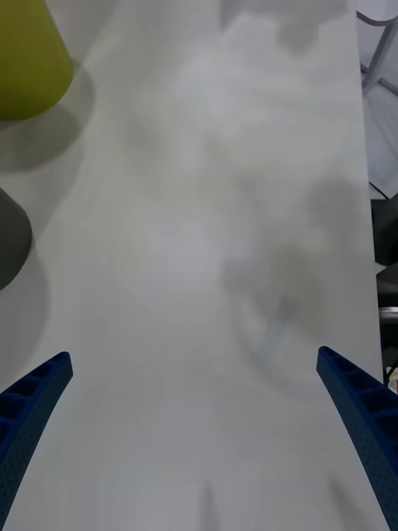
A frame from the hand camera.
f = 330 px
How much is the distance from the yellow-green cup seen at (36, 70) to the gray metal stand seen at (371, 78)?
1.289 m
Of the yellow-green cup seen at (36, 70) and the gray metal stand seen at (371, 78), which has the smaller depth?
the yellow-green cup
